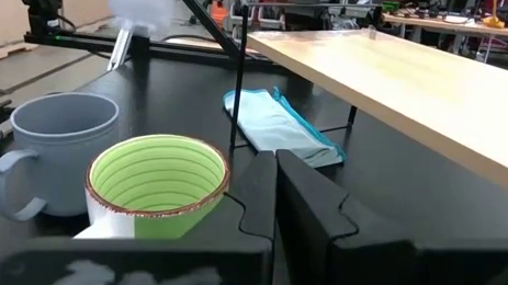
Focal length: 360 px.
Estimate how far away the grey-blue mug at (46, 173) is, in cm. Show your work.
True span ≈ 12.3 cm
Endpoints: (27, 220), (79, 93)
Span in the image = √((79 − 27)² + (220 − 93)²) = 137 px
Depth = focal length × true span ÷ span in the image = 360 × 12.3 ÷ 137 = 32.3 cm
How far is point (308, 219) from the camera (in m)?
0.07
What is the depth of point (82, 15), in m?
3.56
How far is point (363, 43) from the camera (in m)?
0.41
